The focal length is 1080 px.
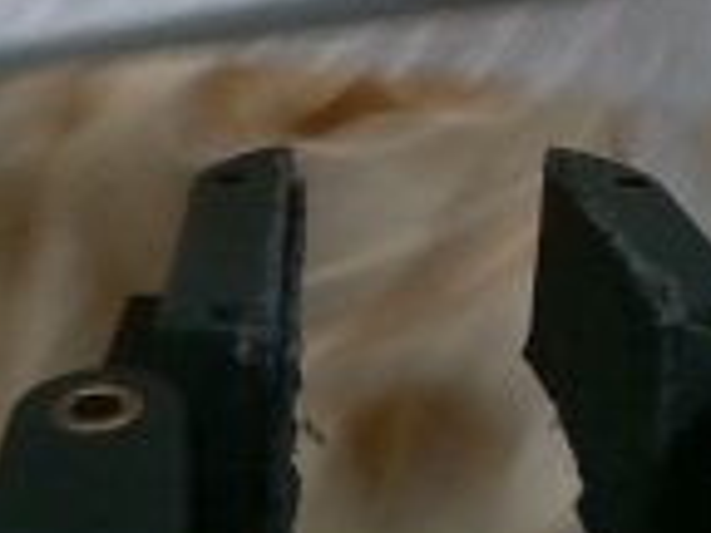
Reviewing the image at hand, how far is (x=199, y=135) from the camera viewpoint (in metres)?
0.163

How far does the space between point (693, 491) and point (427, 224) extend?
9.0 cm

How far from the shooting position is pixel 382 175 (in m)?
0.163

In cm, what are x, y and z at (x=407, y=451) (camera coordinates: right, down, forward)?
(0.7, 2.7, 16.0)

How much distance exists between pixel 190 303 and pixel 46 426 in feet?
0.051

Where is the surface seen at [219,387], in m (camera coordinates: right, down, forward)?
(-0.010, 0.008, 0.077)

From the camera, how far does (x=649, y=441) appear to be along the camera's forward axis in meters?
0.080

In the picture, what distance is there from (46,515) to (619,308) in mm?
47

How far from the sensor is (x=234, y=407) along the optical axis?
77 mm

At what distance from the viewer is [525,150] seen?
0.557 ft

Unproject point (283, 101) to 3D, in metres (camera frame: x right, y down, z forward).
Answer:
(-0.011, -0.026, 0.164)

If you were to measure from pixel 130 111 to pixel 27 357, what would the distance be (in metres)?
0.040

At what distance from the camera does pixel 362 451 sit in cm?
15.9

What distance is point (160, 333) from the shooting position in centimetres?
7.7

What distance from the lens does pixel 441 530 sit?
0.155 meters

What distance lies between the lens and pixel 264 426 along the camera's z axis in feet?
0.256

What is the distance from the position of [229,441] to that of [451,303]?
0.092 meters
